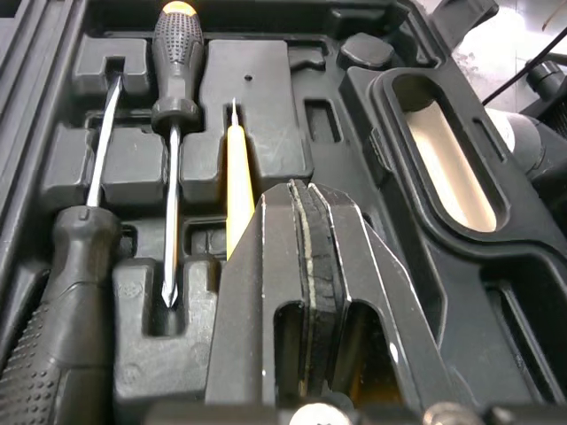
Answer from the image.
1. How far off is the spot at (81, 207) from whoever took this picture?
Options: 65 millimetres | 120 millimetres
120 millimetres
2. Need the camera-distance difference: the spot at (439, 301) minus the spot at (239, 324).
Options: 61 millimetres | 119 millimetres
61 millimetres
3. depth of the spot at (188, 312)
Options: 52 millimetres | 25 millimetres | 108 millimetres
108 millimetres
